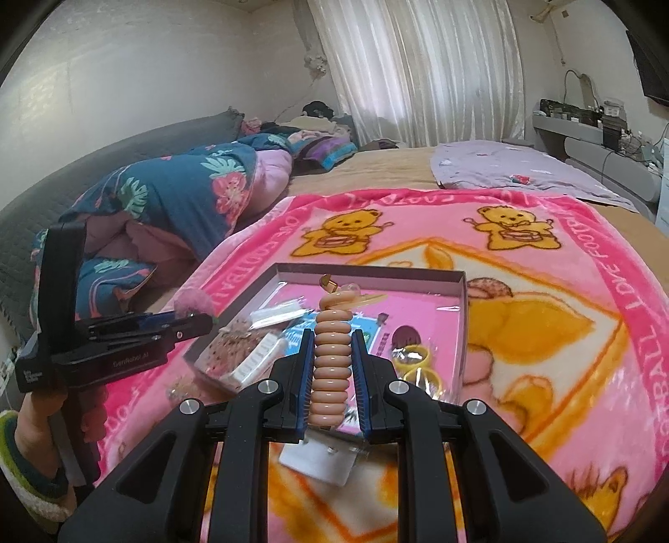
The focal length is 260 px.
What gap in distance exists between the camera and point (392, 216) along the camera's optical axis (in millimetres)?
572

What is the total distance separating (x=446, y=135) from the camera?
2122mm

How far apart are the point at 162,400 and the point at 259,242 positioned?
43.3 centimetres

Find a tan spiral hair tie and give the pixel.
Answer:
[333, 364]

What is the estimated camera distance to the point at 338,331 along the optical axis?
0.11 meters

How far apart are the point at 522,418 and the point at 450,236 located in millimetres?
355

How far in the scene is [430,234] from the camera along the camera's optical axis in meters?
0.47

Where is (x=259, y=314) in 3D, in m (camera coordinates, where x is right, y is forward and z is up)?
(-0.099, 0.341, -0.055)

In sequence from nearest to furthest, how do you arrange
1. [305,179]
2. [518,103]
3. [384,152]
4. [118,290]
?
[118,290] < [305,179] < [384,152] < [518,103]

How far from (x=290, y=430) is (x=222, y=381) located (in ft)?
0.72

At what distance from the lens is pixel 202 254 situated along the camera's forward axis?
0.54 m

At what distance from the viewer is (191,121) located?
4.815 ft

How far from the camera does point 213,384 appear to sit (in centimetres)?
25.5

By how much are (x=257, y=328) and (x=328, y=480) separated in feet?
0.68

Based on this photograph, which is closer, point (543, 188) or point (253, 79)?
point (543, 188)

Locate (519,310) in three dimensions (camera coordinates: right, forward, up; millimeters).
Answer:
(238, 259, -47)

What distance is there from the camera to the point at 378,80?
79.38 inches

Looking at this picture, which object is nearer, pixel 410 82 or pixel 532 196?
pixel 532 196
